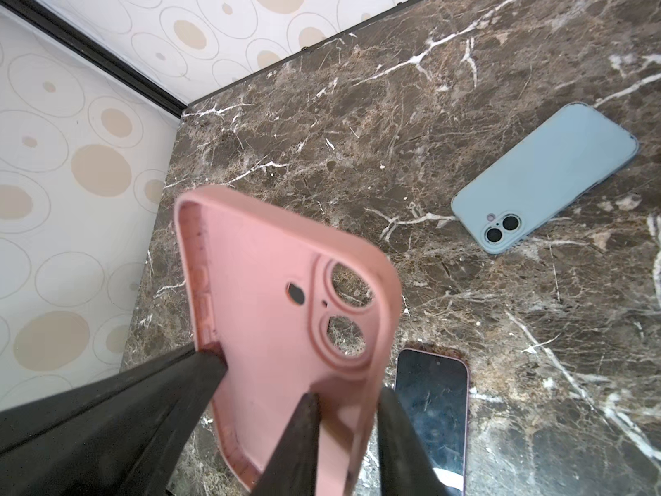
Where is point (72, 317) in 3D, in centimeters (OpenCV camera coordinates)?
(-52.0, 13.1, 60.1)

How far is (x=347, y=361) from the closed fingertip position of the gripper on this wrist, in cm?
2.2

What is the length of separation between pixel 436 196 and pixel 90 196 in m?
0.712

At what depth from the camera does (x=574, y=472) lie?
20.6cm

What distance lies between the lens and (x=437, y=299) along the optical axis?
29.1 cm

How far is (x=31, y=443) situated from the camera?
0.091 meters

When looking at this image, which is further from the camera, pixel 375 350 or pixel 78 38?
pixel 78 38

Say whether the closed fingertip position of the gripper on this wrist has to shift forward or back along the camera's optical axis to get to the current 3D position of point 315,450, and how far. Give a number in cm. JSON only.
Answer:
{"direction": "back", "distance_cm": 2.0}

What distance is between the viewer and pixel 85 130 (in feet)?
2.053

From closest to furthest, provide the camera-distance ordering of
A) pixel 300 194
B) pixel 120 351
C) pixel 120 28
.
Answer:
pixel 300 194 → pixel 120 28 → pixel 120 351

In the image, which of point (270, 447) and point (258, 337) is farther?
point (270, 447)

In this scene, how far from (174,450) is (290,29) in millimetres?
608

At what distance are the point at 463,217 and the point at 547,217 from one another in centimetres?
7.3

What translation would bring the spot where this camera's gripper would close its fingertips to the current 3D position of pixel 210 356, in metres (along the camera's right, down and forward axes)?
(-0.055, -0.008, 0.024)

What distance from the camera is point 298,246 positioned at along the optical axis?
7.4 cm

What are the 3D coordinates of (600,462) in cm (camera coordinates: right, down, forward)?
(20.7, 15.4, 19.9)

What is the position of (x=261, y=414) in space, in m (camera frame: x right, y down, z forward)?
(-0.029, 0.066, 0.119)

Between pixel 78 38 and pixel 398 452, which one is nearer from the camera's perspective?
pixel 398 452

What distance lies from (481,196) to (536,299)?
106mm

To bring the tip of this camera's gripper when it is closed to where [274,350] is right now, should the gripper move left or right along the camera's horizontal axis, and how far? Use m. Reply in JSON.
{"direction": "left", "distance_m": 0.025}

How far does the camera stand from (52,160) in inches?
23.05

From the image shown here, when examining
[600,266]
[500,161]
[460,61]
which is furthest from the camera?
[460,61]

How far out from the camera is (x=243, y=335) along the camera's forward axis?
0.350ft

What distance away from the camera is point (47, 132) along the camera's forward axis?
0.580 m

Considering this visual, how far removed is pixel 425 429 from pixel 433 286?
0.131 m

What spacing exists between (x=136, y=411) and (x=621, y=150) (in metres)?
0.367

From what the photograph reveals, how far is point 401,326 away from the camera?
0.306 metres
